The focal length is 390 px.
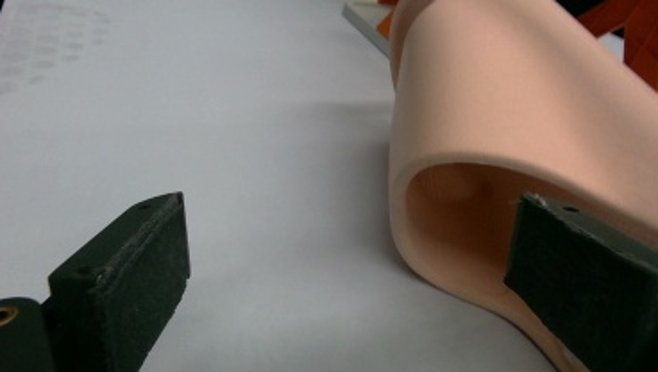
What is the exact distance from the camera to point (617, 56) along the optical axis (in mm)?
541

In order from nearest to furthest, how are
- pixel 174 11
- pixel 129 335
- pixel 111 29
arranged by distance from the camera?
pixel 129 335 → pixel 111 29 → pixel 174 11

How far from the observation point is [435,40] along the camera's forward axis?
16.5cm

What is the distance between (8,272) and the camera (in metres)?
0.13

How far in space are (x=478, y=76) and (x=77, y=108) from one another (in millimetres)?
200

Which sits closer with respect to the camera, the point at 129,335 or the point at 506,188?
the point at 129,335

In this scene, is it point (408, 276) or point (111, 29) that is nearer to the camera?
point (408, 276)

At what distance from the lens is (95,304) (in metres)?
0.06

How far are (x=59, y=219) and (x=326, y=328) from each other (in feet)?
0.38

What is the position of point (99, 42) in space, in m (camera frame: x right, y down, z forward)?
(-0.159, -0.100, 0.261)

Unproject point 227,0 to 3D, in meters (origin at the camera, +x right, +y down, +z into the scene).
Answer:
(-0.098, -0.180, 0.372)

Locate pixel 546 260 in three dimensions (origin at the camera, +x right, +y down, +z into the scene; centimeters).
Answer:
(4.8, 1.6, 8.7)

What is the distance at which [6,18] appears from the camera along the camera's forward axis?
0.26m

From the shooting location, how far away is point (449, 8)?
0.17 m

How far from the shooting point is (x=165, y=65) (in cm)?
25.8

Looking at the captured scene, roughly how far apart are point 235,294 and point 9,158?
0.12 m

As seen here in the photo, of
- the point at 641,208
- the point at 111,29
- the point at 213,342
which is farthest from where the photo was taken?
the point at 111,29

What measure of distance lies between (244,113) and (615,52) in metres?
0.57

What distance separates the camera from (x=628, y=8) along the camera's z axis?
0.39m

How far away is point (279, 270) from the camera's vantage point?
0.523ft

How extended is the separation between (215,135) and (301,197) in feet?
0.21

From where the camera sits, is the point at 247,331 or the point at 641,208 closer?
the point at 641,208

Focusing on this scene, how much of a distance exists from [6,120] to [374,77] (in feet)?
0.80
